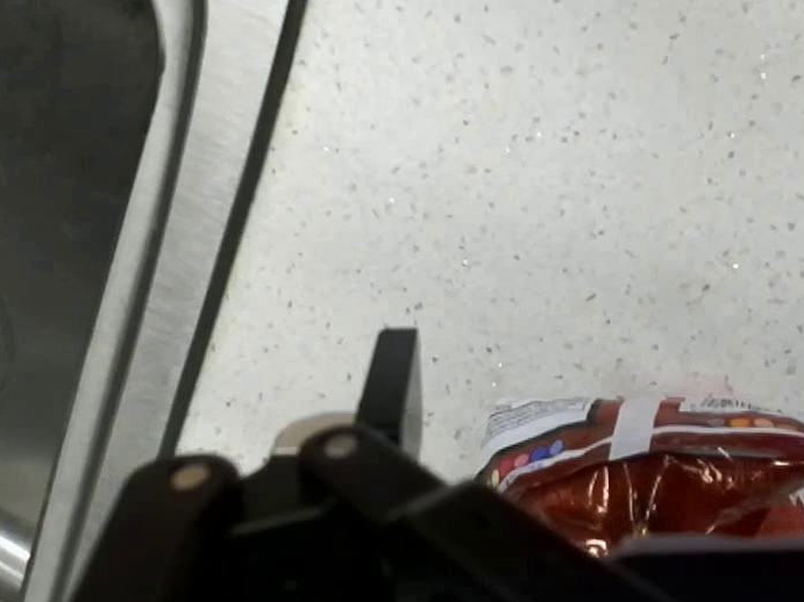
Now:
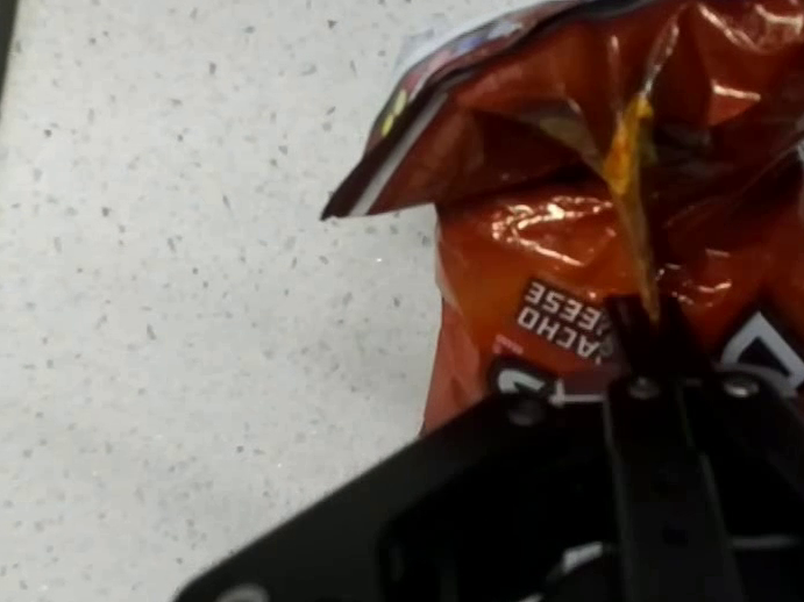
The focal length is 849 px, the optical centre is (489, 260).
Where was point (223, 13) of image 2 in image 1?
[360, 344]
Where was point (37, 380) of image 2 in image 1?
hidden
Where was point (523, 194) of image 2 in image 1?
hidden
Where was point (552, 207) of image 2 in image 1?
hidden
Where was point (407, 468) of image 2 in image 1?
on the gripper
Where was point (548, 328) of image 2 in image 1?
out of view
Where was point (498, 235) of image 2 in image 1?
hidden
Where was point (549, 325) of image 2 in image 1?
out of view
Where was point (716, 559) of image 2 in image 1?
on the gripper
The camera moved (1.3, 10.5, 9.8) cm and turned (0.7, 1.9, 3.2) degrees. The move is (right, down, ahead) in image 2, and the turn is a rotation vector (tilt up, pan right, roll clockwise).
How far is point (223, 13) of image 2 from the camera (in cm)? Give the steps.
Match in image 1: (360, 344)
Lens distortion: small
Corrected for the turn = (360, 344) rotated by (-0.7, -1.9, -3.2) degrees = (336, 363)
Disparity in y = 363 - 13 = 350 px
Pixels from centre = 363 - 260 = 103 px
Depth = (focal length * move down - pixels from centre * move ahead) / disparity = (849 * 10.5 - 103 * 9.8) / 350 = (8914.5 - 1009.4) / 350 = 7905.1 / 350 = 22.6 cm
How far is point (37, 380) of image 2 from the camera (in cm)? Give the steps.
Match in image 1: hidden, so can't triangulate
Depth by eye ≈ 26.1 cm
